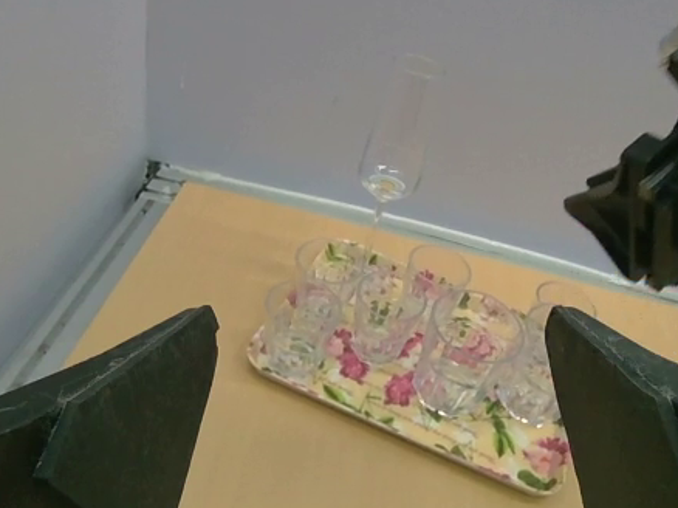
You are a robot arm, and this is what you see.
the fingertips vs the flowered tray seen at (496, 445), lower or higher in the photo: Higher.
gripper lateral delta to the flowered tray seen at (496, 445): Right 86 millimeters.
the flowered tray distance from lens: 531 millimeters.
